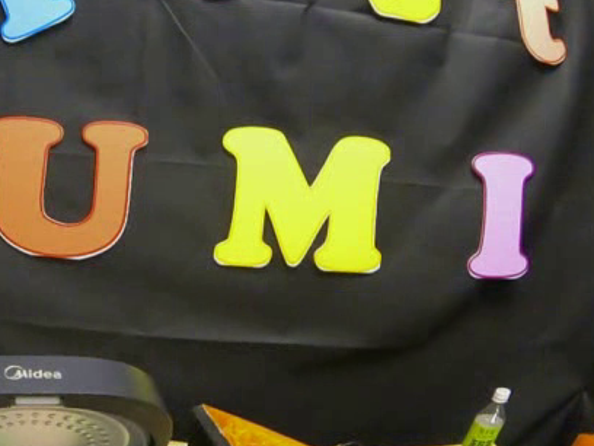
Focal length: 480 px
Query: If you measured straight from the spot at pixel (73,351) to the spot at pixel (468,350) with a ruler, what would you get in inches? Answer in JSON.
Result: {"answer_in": 31.3}
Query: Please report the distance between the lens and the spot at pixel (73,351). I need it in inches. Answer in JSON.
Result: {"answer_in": 30.6}
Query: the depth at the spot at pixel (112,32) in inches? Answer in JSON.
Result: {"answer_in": 29.8}
